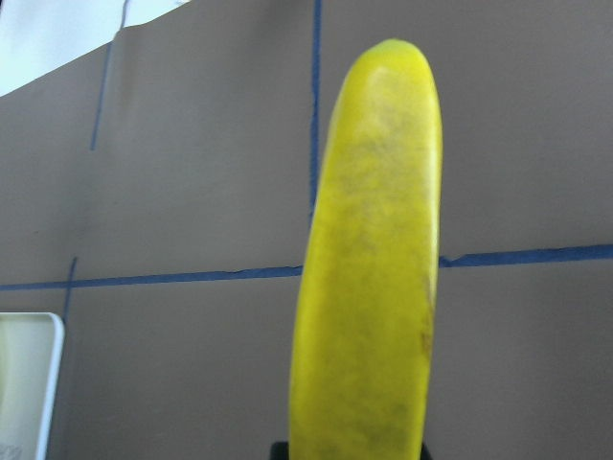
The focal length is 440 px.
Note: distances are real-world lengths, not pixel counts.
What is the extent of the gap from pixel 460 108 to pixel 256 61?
0.863 ft

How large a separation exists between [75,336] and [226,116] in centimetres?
35.6

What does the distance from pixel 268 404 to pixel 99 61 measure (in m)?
0.627

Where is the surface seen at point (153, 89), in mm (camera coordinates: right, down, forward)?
(-220, -198, 631)

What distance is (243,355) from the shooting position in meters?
0.440

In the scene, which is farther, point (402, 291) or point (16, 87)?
point (16, 87)

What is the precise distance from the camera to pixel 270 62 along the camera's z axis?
519 mm

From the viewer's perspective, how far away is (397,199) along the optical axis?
113mm

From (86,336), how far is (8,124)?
54.3cm

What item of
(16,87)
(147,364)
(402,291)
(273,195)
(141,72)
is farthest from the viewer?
(16,87)

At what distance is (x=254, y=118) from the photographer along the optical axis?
51.2 centimetres

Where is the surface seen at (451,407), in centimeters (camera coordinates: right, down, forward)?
(10.8, 13.4, 33.1)

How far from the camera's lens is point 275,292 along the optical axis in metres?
0.438

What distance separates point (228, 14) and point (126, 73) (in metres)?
0.203

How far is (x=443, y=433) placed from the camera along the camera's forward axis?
32.9cm

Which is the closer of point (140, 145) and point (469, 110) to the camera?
point (469, 110)

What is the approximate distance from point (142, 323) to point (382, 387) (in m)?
0.482

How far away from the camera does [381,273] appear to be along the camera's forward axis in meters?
0.107

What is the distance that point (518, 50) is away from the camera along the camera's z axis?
1.211 ft

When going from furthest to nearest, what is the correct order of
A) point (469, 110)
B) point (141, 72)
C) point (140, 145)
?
point (141, 72) → point (140, 145) → point (469, 110)

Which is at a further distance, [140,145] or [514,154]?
[140,145]

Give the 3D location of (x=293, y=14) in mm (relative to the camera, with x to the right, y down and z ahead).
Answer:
(-17, -250, 518)

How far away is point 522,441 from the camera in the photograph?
0.992 ft
